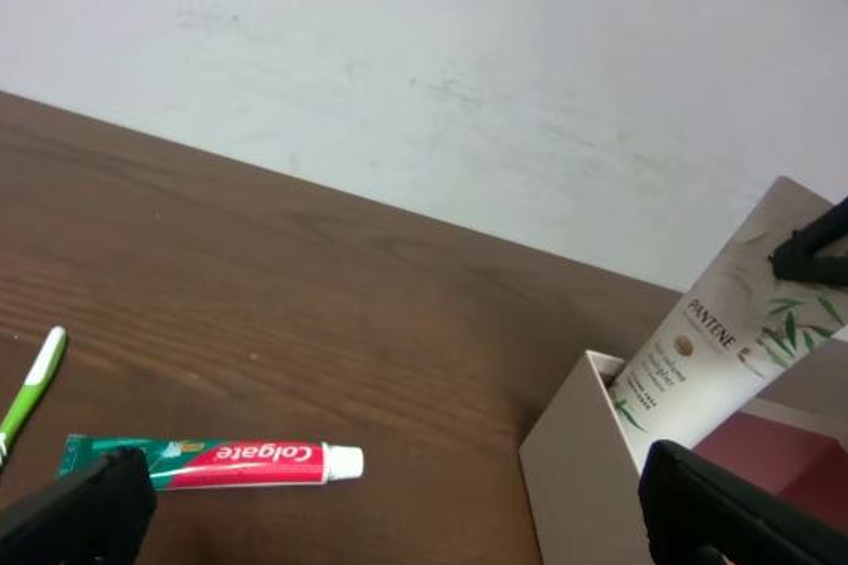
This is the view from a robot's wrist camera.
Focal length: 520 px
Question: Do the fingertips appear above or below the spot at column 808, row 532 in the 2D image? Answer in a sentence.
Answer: The fingertips appear above the spot at column 808, row 532 in the 2D image.

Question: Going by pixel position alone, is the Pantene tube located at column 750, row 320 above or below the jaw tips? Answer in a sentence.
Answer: In the image, the Pantene tube located at column 750, row 320 is above the jaw tips.

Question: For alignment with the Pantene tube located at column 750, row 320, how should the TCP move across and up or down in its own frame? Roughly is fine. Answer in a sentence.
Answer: In the gripper's own frame, pointing the fingers straight at the Pantene tube located at column 750, row 320 calls for a shift of 17 cm right and 4 cm down.

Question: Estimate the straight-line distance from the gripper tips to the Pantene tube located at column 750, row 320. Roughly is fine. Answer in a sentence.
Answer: Distance from the claw tips to the Pantene tube located at column 750, row 320 is estimated at 21 cm.

